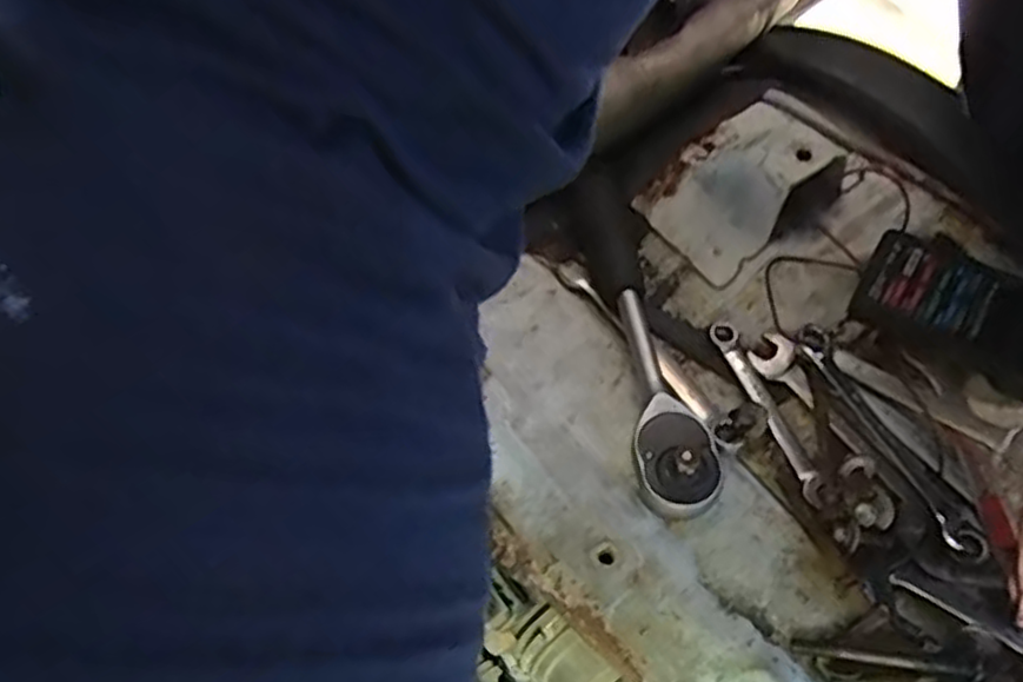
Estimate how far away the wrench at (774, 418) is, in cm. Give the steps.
Opposite edges: (716, 322), (822, 502)
Actual span across the view ≈ 12.0 cm
Apparent span = sqrt((822 - 716)^2 + (502 - 322)^2) = 209 px
Focal length ≈ 820 px
Depth = focal length * actual span / apparent span = 820 * 12.0 / 209 = 47.1 cm
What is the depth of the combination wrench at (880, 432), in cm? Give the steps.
Opposite edges: (762, 336), (989, 550)
Actual span across the view ≈ 17.4 cm
Apparent span = sqrt((989 - 762)^2 + (550 - 336)^2) = 312 px
Depth = focal length * actual span / apparent span = 820 * 17.4 / 312 = 45.7 cm
